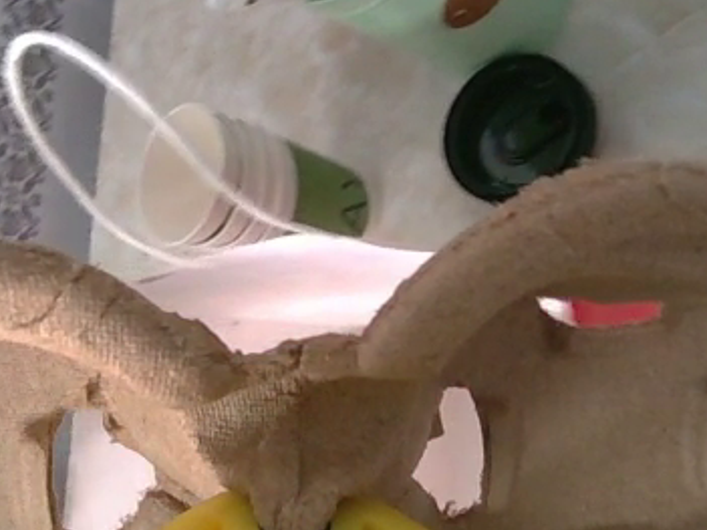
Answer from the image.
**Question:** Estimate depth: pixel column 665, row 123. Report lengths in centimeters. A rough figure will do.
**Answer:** Looks like 44 cm.

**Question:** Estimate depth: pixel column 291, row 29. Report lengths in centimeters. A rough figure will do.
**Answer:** Looks like 66 cm.

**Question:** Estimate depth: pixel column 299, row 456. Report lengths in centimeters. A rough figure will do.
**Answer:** Looks like 9 cm.

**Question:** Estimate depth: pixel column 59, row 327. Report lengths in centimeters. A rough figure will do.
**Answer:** Looks like 8 cm.

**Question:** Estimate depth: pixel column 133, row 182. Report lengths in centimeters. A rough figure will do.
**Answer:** Looks like 80 cm.

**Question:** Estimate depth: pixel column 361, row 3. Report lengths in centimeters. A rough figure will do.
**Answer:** Looks like 41 cm.

